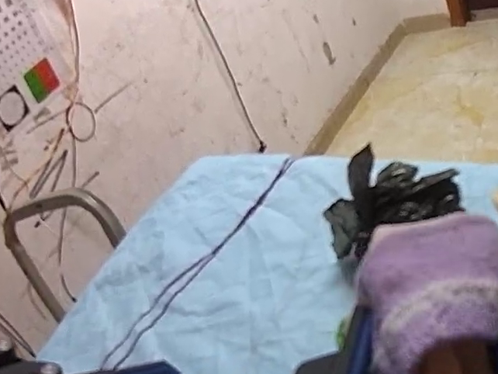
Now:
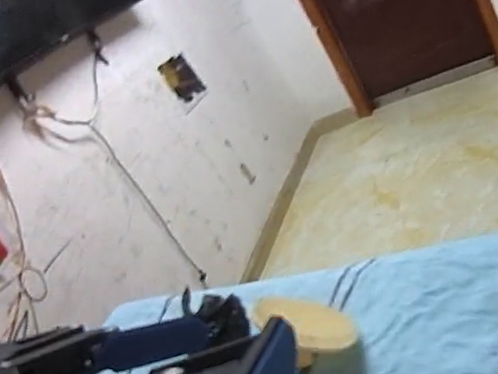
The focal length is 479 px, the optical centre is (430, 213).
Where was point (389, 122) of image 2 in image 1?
[482, 38]
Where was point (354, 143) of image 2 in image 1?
[442, 50]
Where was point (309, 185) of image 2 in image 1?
[387, 80]
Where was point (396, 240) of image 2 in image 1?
[473, 157]
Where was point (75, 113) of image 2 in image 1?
out of view
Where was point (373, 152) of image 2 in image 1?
[461, 63]
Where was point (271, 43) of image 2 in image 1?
out of view
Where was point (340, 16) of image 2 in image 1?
out of view
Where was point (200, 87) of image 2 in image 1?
out of view
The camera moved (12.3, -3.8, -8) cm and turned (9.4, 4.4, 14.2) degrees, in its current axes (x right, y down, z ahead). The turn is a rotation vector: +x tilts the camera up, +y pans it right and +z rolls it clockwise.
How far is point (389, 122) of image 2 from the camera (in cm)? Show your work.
Match in image 1: (482, 38)
Lens distortion: too large to triangulate
Estimated depth ≈ 244.1 cm
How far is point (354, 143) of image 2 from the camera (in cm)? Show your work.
Match in image 1: (442, 50)
Lens distortion: too large to triangulate
Estimated depth ≈ 241.5 cm
